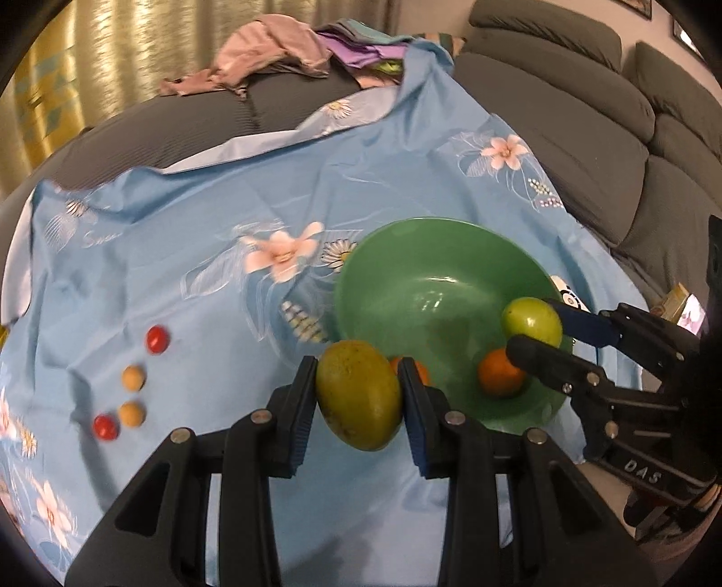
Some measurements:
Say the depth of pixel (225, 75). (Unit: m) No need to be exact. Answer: About 0.38 metres.
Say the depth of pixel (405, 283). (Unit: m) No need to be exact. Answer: About 0.29 metres.
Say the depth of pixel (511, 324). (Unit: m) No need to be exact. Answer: About 0.13 metres.
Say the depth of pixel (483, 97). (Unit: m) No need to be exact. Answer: About 0.54 metres.
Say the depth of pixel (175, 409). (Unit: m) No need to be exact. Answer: About 0.20 metres.
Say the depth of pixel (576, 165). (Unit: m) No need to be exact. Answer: About 0.47 metres.
